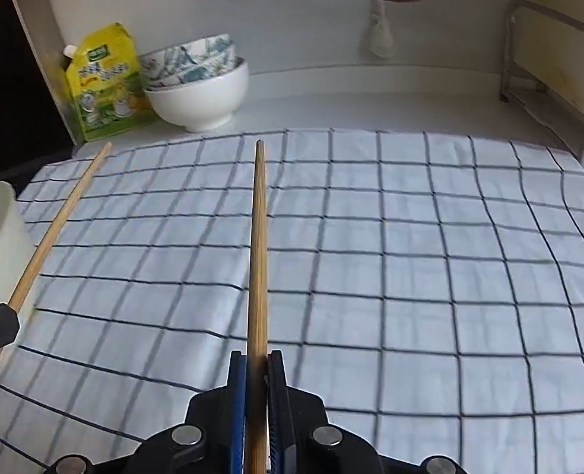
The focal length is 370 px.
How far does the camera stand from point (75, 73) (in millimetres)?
458

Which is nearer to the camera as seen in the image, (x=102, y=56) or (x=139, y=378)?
(x=139, y=378)

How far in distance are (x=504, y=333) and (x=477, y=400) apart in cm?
5.0

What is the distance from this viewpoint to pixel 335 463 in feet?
0.224

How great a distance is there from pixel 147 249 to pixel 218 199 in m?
0.078

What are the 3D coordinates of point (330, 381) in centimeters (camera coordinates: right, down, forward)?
(2.2, 7.8, 18.7)

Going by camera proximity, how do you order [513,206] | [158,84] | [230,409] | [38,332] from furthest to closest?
[158,84] > [513,206] > [38,332] > [230,409]

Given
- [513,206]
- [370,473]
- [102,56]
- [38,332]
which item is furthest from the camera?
[102,56]

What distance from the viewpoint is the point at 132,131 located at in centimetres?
50.2

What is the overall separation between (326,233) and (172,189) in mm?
167

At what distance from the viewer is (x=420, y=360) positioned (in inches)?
7.46

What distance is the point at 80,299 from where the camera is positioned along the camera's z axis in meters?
0.253

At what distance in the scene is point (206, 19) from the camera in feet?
1.437

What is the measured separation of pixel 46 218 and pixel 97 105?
0.225 meters

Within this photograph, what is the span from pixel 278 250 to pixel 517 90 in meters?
0.454

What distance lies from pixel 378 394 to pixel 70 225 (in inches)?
13.22

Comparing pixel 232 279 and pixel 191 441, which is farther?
pixel 232 279

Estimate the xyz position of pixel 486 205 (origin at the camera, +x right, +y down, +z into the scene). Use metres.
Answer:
(0.168, -0.031, 0.282)

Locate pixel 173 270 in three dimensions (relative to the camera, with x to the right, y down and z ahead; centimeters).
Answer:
(-8.9, 2.4, 26.4)

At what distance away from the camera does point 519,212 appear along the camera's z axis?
272 mm

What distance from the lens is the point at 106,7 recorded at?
0.412 metres

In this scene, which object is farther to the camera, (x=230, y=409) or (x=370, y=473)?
(x=230, y=409)

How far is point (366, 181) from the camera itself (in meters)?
0.319
